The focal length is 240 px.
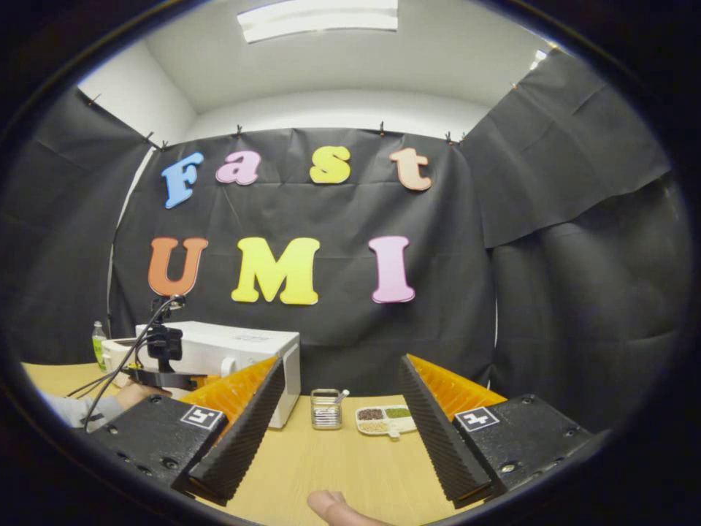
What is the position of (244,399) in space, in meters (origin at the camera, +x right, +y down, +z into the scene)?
(-0.053, 0.080, 0.092)

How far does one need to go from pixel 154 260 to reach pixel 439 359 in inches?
55.07

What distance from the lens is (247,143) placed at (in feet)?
3.41

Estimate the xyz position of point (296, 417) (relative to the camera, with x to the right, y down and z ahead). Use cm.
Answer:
(-14.1, 47.6, 48.9)

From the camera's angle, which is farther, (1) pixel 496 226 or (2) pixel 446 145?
(2) pixel 446 145

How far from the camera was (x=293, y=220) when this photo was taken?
98.5cm

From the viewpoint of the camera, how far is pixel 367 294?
92.4cm

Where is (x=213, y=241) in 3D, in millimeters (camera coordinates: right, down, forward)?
(-610, -114, 908)

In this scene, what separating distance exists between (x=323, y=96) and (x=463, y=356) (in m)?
2.48

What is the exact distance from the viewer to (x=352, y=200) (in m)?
1.04

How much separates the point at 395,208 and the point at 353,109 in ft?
4.38

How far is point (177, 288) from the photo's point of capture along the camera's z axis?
0.82 metres

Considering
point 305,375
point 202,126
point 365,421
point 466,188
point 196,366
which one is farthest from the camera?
point 202,126

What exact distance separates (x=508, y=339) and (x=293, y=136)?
4.993 feet

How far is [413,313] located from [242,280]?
73.2 cm

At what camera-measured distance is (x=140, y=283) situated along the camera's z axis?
775 millimetres

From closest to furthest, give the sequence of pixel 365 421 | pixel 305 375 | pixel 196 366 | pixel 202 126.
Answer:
pixel 196 366, pixel 365 421, pixel 305 375, pixel 202 126

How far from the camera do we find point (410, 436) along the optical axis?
38.8cm

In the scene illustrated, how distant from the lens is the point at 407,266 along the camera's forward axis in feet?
3.13

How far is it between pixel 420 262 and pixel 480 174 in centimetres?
63.2

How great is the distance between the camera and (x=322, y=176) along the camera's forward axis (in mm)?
1043

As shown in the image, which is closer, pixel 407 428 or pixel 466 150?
pixel 407 428
